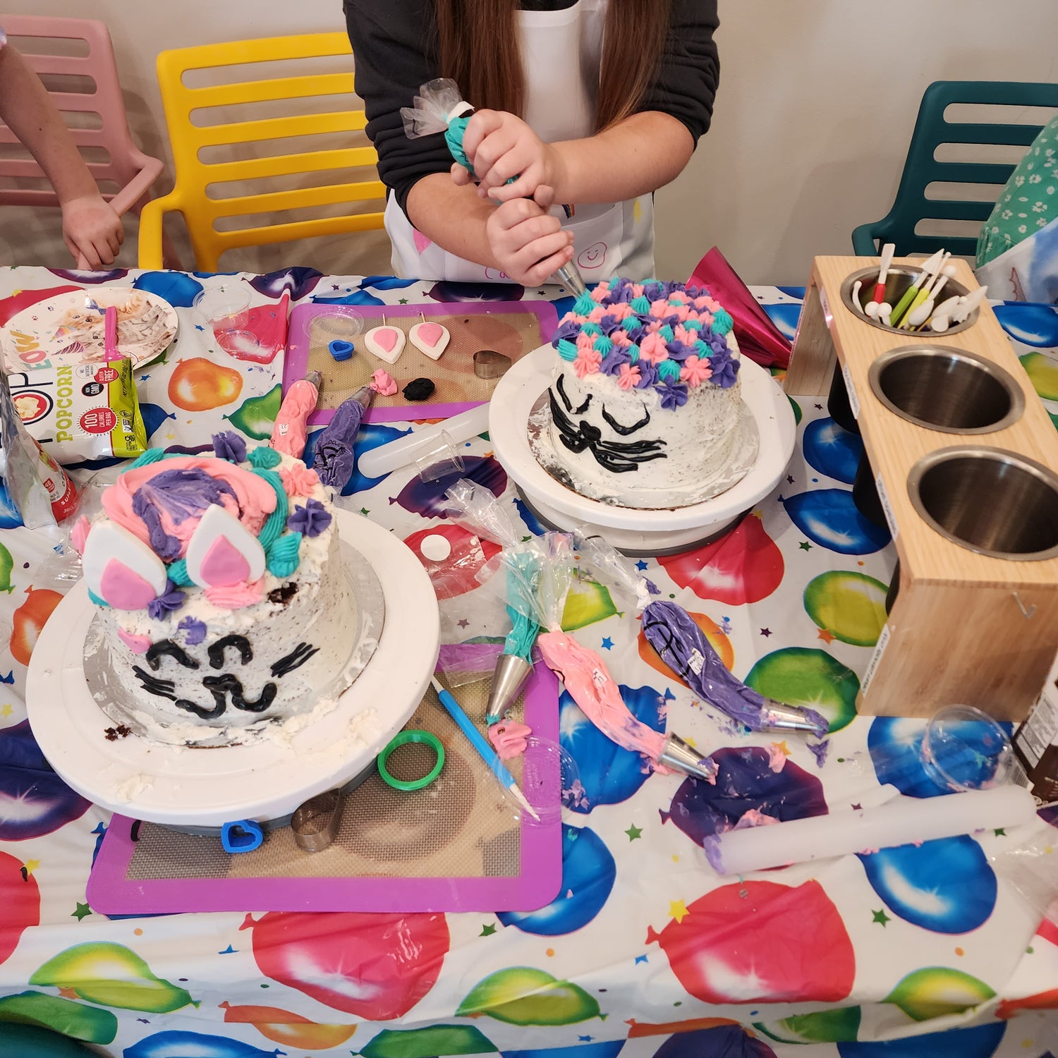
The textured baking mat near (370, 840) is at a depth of 87.9 centimetres.
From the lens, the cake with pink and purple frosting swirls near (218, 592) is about 82.0 centimetres away.
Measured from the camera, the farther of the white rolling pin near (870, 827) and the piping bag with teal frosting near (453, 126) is the piping bag with teal frosting.
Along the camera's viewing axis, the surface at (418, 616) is 91.7 centimetres out.
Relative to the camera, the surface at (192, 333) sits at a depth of 125.7 centimetres.
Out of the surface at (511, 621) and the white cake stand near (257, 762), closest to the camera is the white cake stand near (257, 762).
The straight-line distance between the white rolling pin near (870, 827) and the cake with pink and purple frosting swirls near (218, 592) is 44.6 centimetres.
